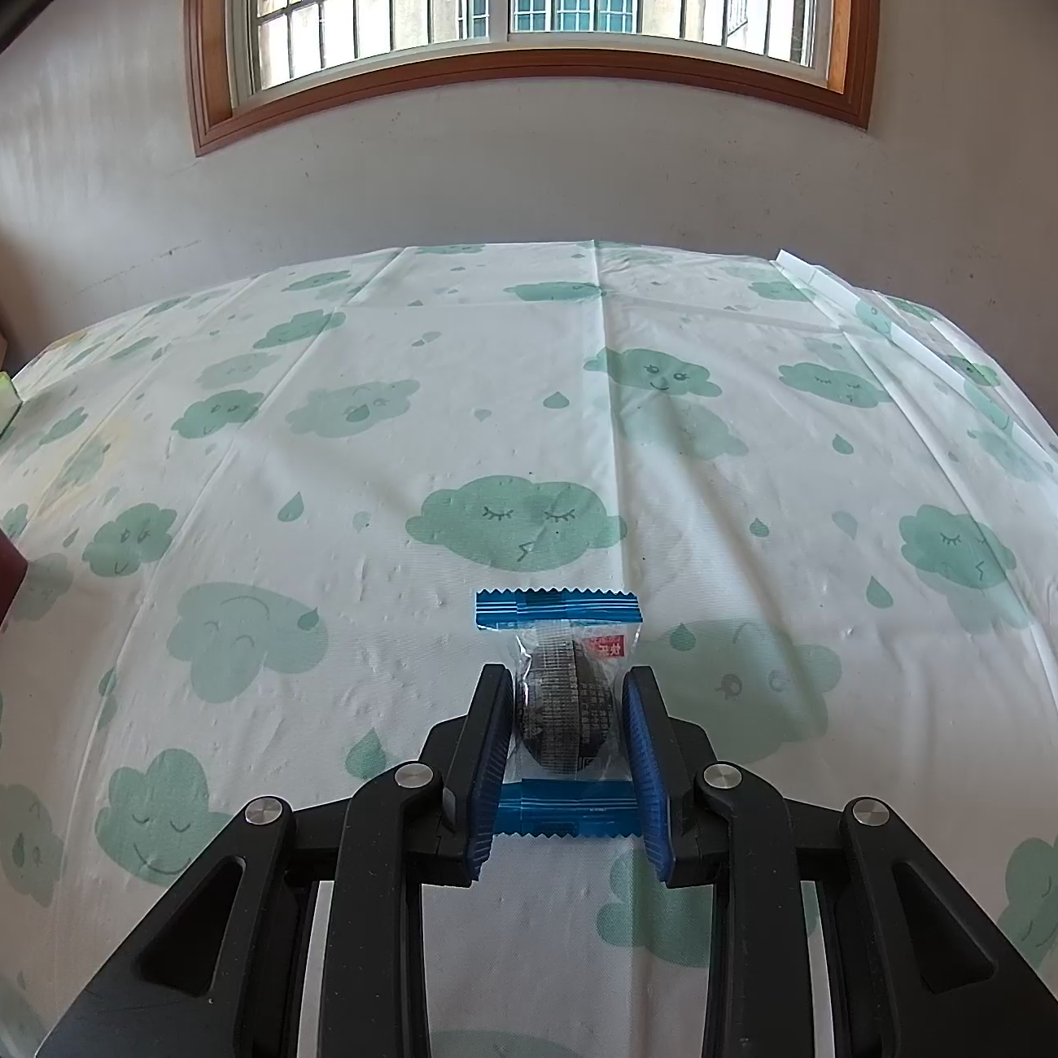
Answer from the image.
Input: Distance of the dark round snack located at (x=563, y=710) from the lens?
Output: roughly 110 millimetres
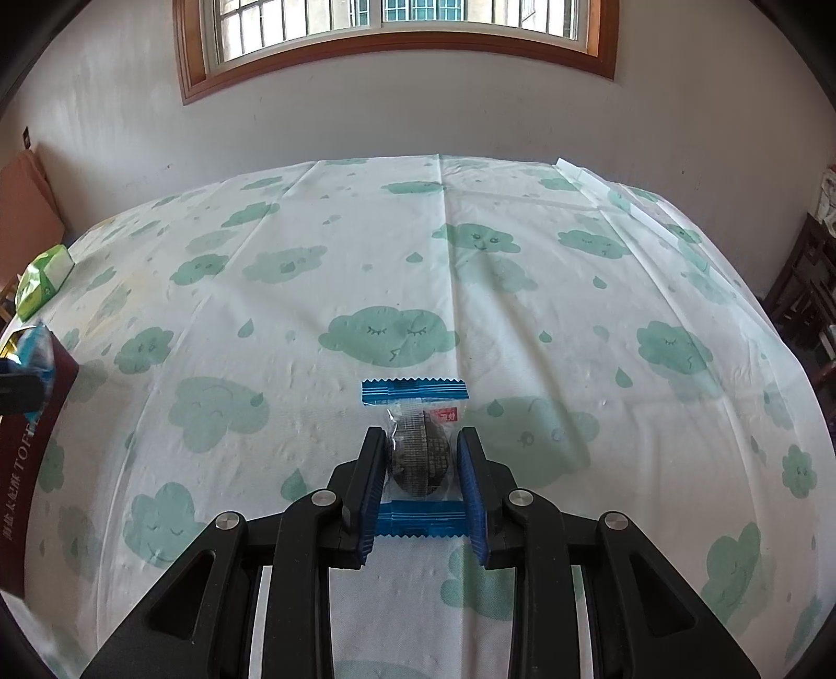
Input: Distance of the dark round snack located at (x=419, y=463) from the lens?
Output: roughly 109 millimetres
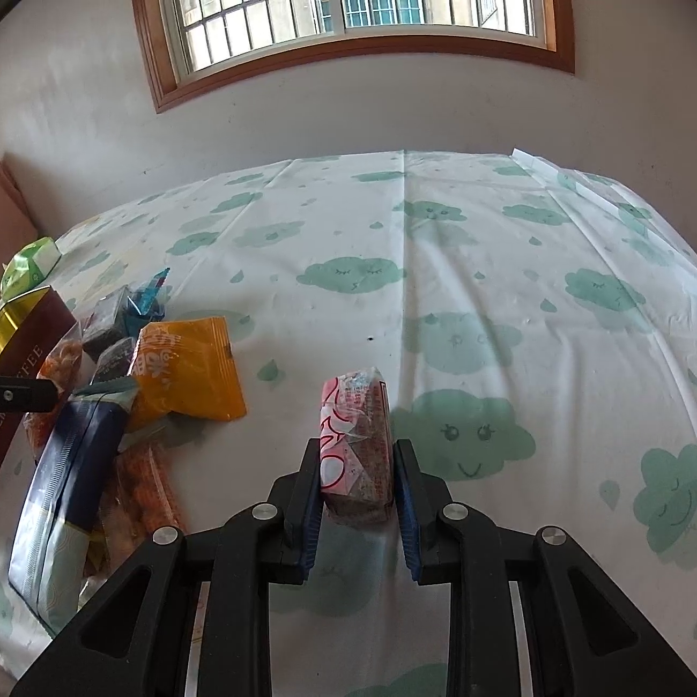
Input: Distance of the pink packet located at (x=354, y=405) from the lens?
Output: roughly 110 millimetres
